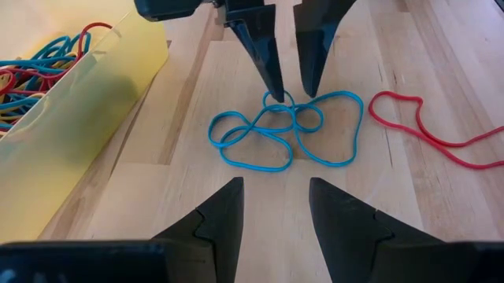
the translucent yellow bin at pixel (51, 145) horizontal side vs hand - Left
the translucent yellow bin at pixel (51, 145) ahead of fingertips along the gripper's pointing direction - 5.4 centimeters
